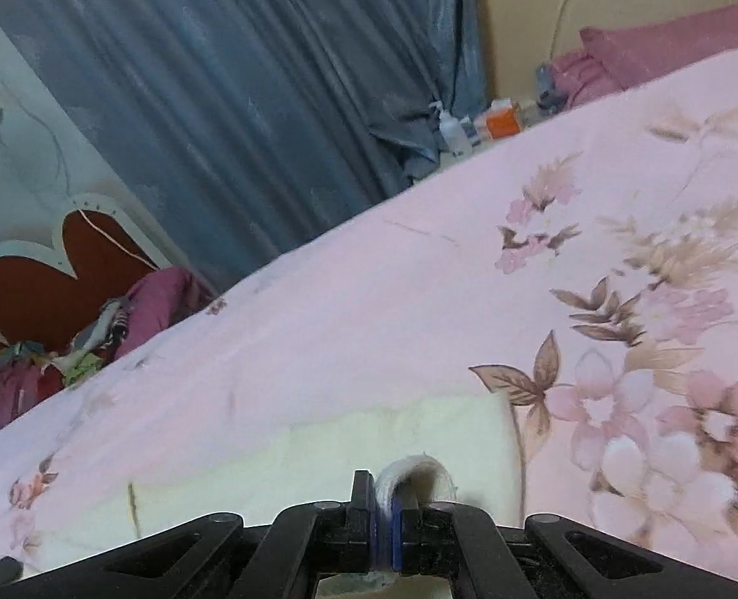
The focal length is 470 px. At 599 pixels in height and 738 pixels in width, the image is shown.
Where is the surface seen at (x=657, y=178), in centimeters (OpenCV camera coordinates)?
(18.5, -8.5, 26.2)

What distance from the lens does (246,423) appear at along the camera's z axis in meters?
0.298

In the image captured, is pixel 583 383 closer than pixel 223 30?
Yes

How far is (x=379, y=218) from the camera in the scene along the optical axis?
0.398 metres

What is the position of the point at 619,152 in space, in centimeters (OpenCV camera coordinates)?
(17.8, -11.2, 29.9)

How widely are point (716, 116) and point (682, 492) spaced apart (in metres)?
0.294

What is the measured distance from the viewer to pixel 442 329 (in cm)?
26.9

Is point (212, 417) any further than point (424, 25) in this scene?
No

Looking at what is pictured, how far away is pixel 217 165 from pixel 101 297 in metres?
0.762

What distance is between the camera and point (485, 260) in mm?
292

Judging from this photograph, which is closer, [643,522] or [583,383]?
[643,522]

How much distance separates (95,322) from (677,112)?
189.4cm

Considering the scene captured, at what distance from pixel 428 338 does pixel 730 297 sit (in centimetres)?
16.7

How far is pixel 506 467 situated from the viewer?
0.186 metres

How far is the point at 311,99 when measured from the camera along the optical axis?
128.7cm

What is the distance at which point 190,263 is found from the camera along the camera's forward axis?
162.0 cm

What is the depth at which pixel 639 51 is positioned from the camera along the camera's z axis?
1.026m

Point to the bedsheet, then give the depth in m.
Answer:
(638, 216), 0.249 m
